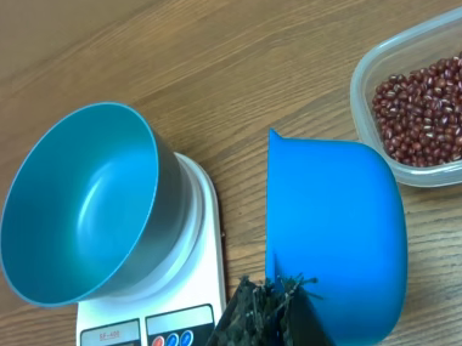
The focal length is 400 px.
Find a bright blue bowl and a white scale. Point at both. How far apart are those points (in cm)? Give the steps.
Bright blue bowl: at (94, 208), depth ≈ 38.4 cm
White scale: at (145, 327), depth ≈ 33.7 cm
Difference across the image ≈ 11.7 cm
Depth difference = 38.4 - 33.7 = 4.7 cm
Total distance = √(difference across the image² + depth difference²) = √(11.7² + 4.7²) = 12.6 cm
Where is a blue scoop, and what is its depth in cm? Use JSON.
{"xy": [334, 205], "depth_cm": 9.8}
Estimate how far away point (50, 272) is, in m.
0.333
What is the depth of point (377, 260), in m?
0.094
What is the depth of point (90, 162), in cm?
38.1
